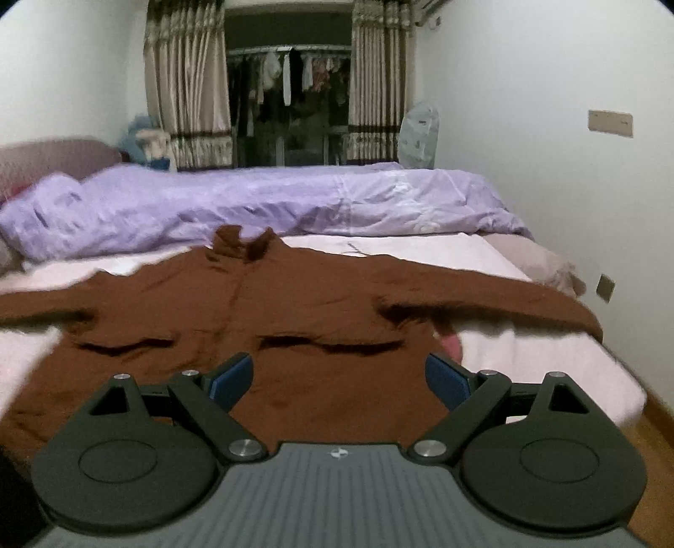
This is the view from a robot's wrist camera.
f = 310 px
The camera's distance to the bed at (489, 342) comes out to 386 millimetres.
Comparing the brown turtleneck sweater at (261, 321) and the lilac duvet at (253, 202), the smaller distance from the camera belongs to the brown turtleneck sweater.
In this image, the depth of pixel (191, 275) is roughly 485 millimetres.
